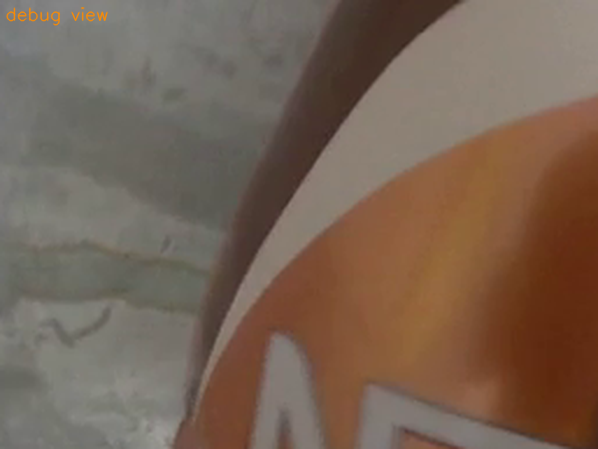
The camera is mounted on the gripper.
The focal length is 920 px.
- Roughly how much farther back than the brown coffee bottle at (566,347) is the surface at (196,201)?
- By about 55 millimeters.
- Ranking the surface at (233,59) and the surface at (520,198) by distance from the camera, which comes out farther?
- The more distant is the surface at (233,59).
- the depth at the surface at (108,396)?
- It's 115 millimeters away.
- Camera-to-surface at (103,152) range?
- Roughly 104 millimeters from the viewpoint.
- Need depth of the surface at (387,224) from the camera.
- It's 56 millimeters away.
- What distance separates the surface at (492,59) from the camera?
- The surface at (492,59) sits about 54 millimeters away.
